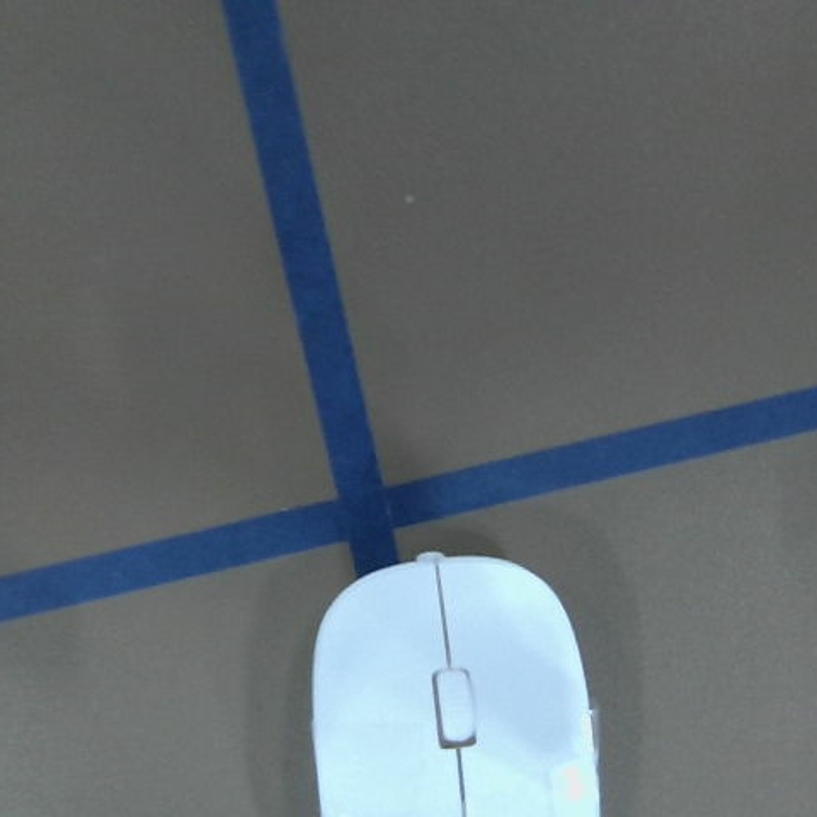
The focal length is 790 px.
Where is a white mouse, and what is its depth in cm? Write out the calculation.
Pixel: (450, 693)
Opposite edges: (314, 685), (586, 685)
Apparent span = 586 − 314 = 272 px
True span ≈ 5.4 cm
Depth = focal length × true span ÷ apparent span = 790 × 5.4 ÷ 272 = 15.7 cm
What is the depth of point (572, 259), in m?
0.167
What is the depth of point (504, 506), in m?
0.175
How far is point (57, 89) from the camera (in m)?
0.151
